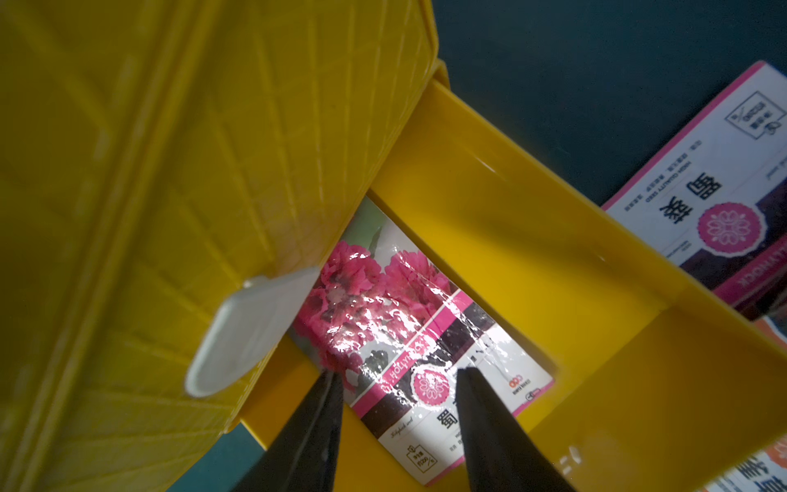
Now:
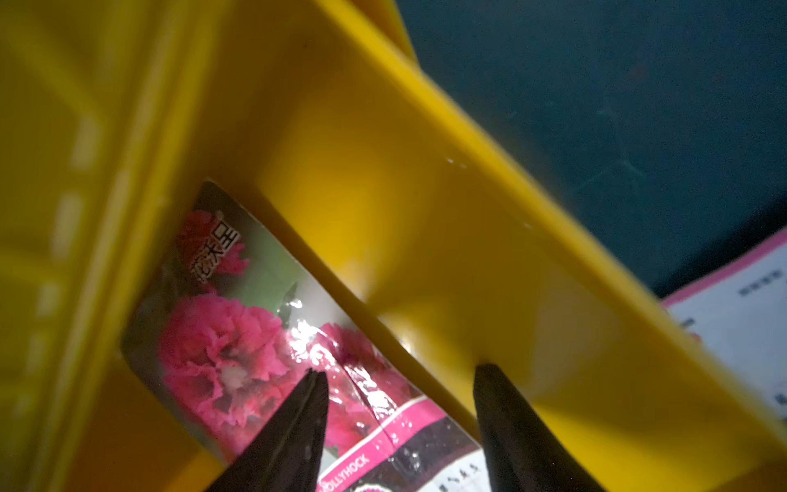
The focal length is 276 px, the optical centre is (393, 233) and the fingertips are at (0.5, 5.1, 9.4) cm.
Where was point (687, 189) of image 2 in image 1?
[593, 160]
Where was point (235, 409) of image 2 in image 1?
[335, 318]
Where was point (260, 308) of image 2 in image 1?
[357, 246]
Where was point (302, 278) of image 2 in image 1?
[385, 224]
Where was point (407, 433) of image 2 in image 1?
[448, 321]
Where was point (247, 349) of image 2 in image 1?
[347, 274]
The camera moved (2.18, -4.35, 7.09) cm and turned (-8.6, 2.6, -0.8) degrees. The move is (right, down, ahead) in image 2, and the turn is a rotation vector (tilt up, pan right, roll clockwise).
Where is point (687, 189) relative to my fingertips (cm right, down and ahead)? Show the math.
Match in image 1: (593, 160)
Lens distortion: small
Without the rotation = (593, 160) rotated by (8.6, -2.6, 0.8) degrees = (585, 120)
Disparity in x = 585 - 687 = -102 px
Pixels from centre = 585 - 393 = 192 px
Depth = (focal length · move right - pixels from centre · move ahead) / disparity = (276 · 2.18 - 192 · 7.09) / (-102) = (601.68 - 1361.28) / (-102) = -759.6 / (-102) = 7.4 cm
Right of the camera = (x - centre x) · depth / focal length = (687 - 393) · 7.4 / 276 = 7.9 cm
Down from the camera = (y - centre y) · depth / focal length = (189 - 233) · 7.4 / 276 = -1.2 cm
Offset = (right, down, depth) - fingertips = (7.9, -1.2, 7.4) - (0.5, 5.1, 9.4) = (7.4, -6.3, -2.0) cm
Between the fingers? no
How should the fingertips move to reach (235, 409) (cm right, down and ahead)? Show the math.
Match in image 1: (335, 318)
Lens distortion: small
Without the rotation = (335, 318) rotated by (8.6, -2.6, 0.8) degrees = (323, 274)
Disparity in y = 274 - 409 = -135 px
Pixels from centre = 274 - 233 = 41 px
Depth = (focal length · move down - pixels from centre · move ahead) / disparity = (276 · (-4.35) - 41 · 7.09) / (-135) = (-1200.6 - 290.69) / (-135) = -1491.29 / (-135) = 11.0 cm
Right of the camera ≈ -6.3 cm
Down from the camera ≈ 6.6 cm
Offset = (right, down, depth) - fingertips = (-6.3, 6.6, 11.0) - (0.5, 5.1, 9.4) = (-6.8, 1.5, 1.6) cm
Between the fingers? no
